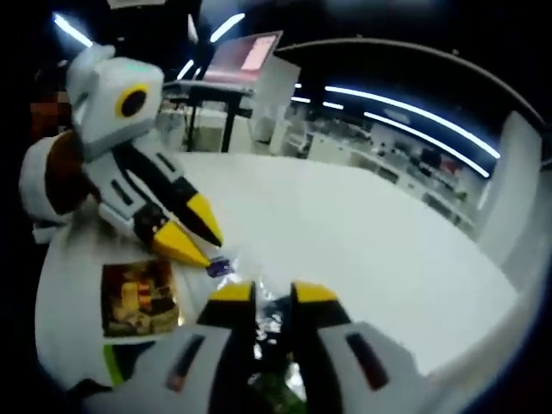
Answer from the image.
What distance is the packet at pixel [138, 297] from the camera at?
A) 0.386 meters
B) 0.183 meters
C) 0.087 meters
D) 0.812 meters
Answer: C
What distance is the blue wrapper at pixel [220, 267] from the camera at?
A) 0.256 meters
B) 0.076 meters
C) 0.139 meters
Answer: C
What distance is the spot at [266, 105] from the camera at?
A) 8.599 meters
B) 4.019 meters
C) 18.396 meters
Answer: B
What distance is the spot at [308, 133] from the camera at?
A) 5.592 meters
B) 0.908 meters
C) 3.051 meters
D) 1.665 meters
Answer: C
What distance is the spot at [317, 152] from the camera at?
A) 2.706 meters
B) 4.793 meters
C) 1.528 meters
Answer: A
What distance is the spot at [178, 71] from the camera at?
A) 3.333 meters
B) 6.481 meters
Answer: A
